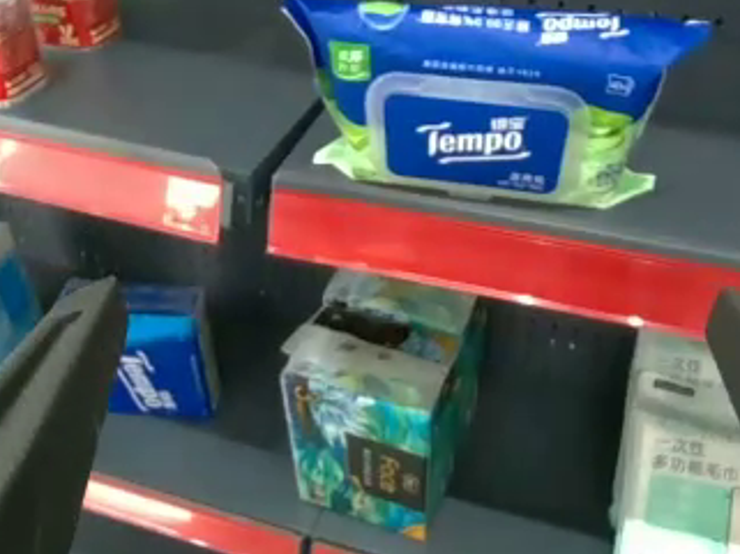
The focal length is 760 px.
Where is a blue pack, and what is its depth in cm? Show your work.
Location: (487, 100)
Edges: (481, 194), (497, 7)
Size in the image = sqrt((497 - 481)**2 + (194 - 7)**2) = 188 px
Actual size ~ 9.3 cm
Depth = focal length * actual size / size in the image = 760 * 9.3 / 188 = 37.6 cm
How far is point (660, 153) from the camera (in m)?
0.46
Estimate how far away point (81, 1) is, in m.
0.53
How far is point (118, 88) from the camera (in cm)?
50.0
